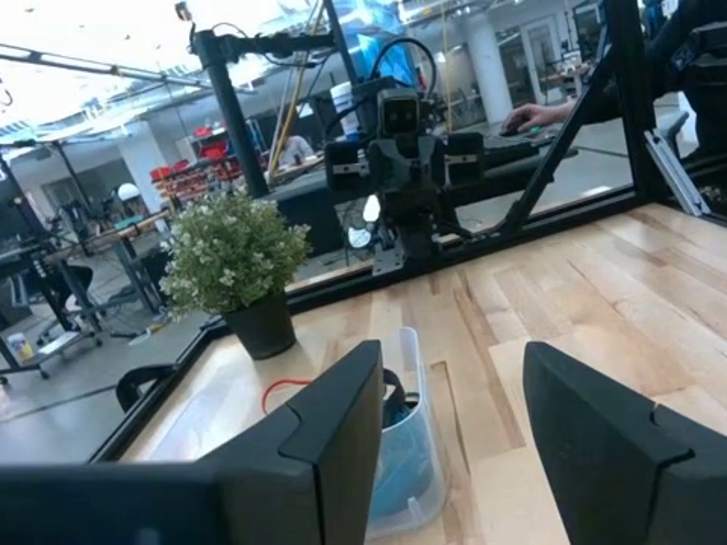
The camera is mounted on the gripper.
Q: What's the z-distance of pixel [47, 235] from the camera, in meters?
A: Around 3.52 metres.
Q: What's the z-distance of pixel [149, 21] from the camera, in meters?
A: Around 3.54 metres.
Q: What's the z-distance of pixel [620, 62] from the camera, in meters?
A: Around 0.53 metres.
Q: What's the z-distance of pixel [353, 491] from the camera, in meters?
A: Around 0.08 metres.
Q: What's the z-distance of pixel [44, 401] from the camera, in meters?
A: Around 2.69 metres.
Q: What's the z-distance of pixel [459, 289] from the camera, in meters?
A: Around 0.47 metres.
